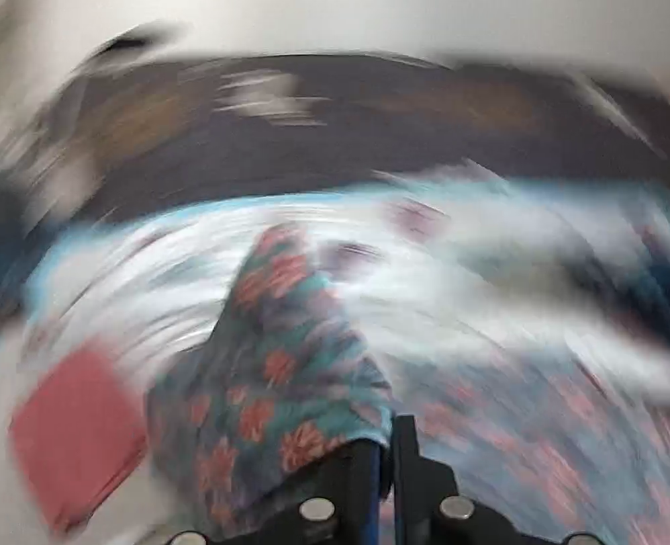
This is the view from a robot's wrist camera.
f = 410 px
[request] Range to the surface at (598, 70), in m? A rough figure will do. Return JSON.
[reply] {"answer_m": 1.01}
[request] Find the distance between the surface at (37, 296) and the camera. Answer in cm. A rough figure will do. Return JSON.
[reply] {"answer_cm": 65}
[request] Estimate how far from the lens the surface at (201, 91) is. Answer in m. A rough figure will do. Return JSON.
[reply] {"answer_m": 1.00}
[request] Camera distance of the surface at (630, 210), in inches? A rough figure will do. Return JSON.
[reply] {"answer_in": 31}
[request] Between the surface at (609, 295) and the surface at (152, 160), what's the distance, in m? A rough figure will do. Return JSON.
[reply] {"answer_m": 1.00}
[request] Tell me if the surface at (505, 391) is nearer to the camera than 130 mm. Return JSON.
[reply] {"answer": false}
